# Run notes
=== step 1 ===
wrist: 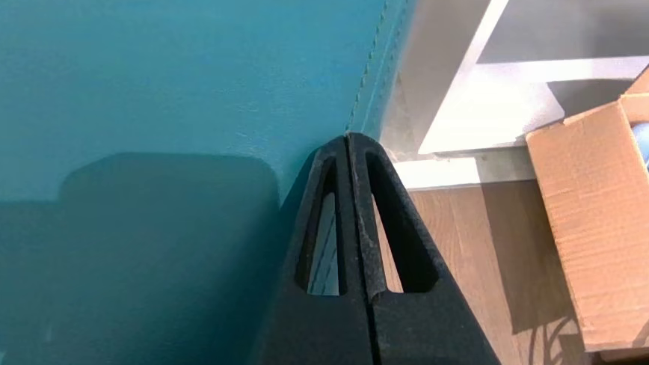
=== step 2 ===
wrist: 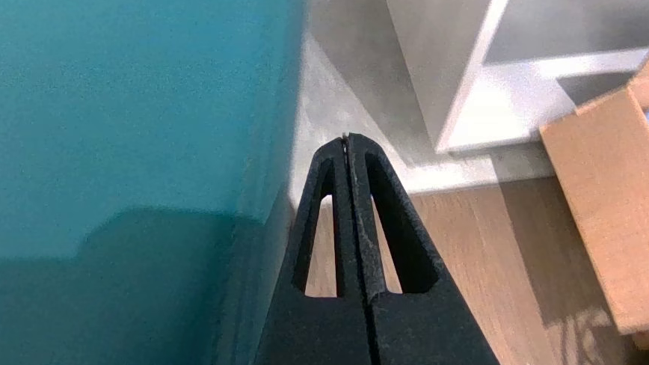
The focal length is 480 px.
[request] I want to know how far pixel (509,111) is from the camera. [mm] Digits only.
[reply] 740
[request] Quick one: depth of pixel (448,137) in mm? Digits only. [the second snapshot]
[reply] 717
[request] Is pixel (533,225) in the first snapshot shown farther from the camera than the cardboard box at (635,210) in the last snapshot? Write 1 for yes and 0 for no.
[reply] 1
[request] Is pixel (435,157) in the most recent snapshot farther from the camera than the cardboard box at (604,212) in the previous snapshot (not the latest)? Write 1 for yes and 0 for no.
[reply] 1
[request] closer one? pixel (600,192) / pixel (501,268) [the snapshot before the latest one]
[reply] pixel (600,192)
